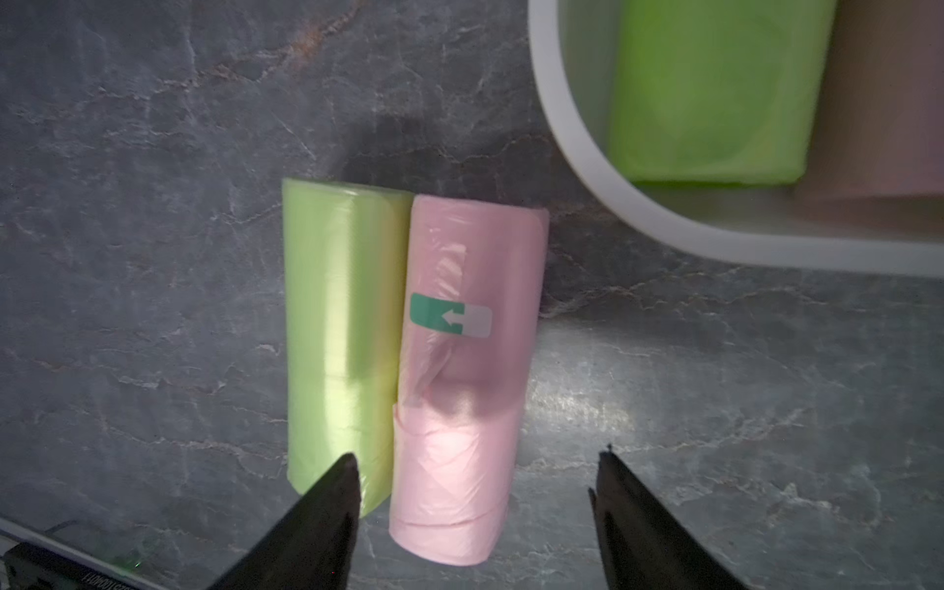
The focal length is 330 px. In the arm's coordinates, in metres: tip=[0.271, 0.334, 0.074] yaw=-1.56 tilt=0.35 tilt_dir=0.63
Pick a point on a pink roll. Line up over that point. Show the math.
Pink roll: at (477, 244)
Where the gripper would land: (486, 435)
Offset right in the picture ≈ -0.003 m
Offset up in the picture ≈ 0.060 m
Picture right, in the arm's axes = (cos(yaw), sin(yaw)) = (cos(-1.56), sin(-1.56)) = (0.011, -1.000)
Picture up, in the arm's axes = (-sin(yaw), cos(yaw)) = (1.000, 0.011)
Move = offset right × picture right + offset up × picture up = -0.003 × (0.011, -1.000) + 0.060 × (1.000, 0.011) = (0.060, 0.004) m
New position = tip + move = (0.271, 0.334) + (0.060, 0.004) = (0.331, 0.338) m
Distance to move = √(0.060² + 0.004²) = 0.060 m
Lined up before the move (within 0.02 m)? 0.060 ≥ 0.02, so no
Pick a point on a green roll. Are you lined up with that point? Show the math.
Green roll: at (345, 222)
Where the gripper would land: (486, 435)
Offset right in the picture ≈ -0.048 m
Offset up in the picture ≈ 0.067 m
Picture right, in the arm's axes = (cos(yaw), sin(yaw)) = (cos(-1.56), sin(-1.56)) = (0.011, -1.000)
Picture up, in the arm's axes = (-sin(yaw), cos(yaw)) = (1.000, 0.011)
Move = offset right × picture right + offset up × picture up = -0.048 × (0.011, -1.000) + 0.067 × (1.000, 0.011) = (0.066, 0.049) m
New position = tip + move = (0.271, 0.334) + (0.066, 0.049) = (0.337, 0.383) m
Distance to move = √(0.066² + 0.049²) = 0.082 m
Lined up (within 0.02 m)? 0.082 ≥ 0.02, so no
